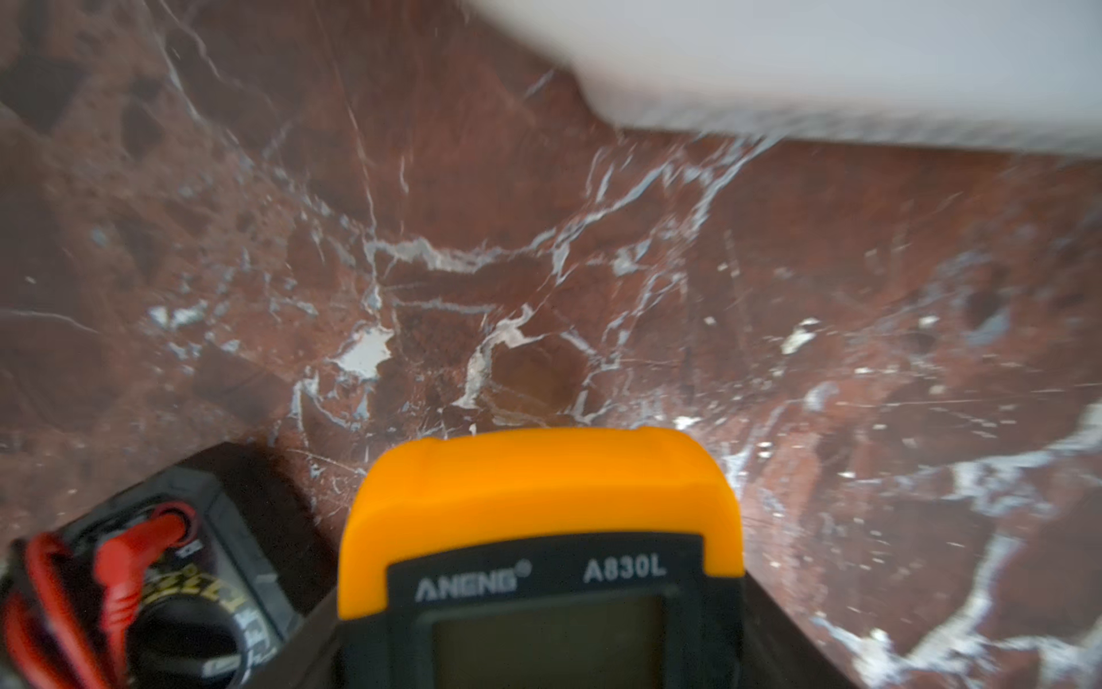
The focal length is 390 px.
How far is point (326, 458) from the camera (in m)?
0.14
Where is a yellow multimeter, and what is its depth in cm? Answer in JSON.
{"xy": [541, 556], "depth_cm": 6.2}
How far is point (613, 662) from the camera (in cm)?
6.7
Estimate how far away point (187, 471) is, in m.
0.11
